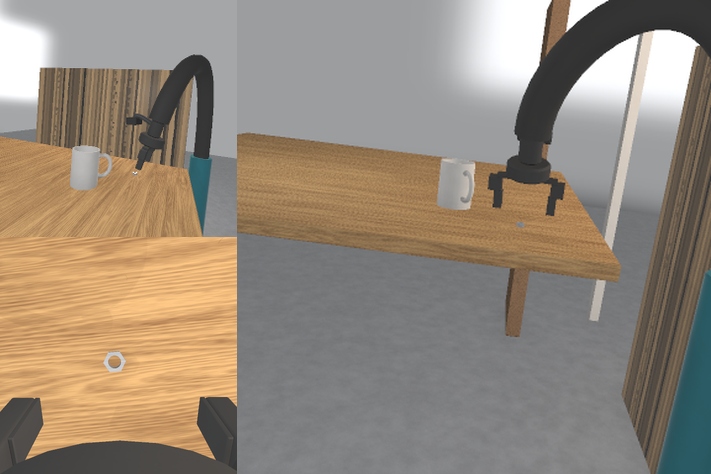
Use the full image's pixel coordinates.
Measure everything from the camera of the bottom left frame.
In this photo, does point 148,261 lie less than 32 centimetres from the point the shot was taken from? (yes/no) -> Yes
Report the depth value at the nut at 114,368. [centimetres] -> 14.8 centimetres
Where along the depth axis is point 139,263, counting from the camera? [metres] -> 0.149 metres
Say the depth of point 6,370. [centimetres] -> 15.5 centimetres
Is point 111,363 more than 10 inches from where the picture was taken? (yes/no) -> No
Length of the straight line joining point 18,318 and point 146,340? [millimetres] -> 88 millimetres
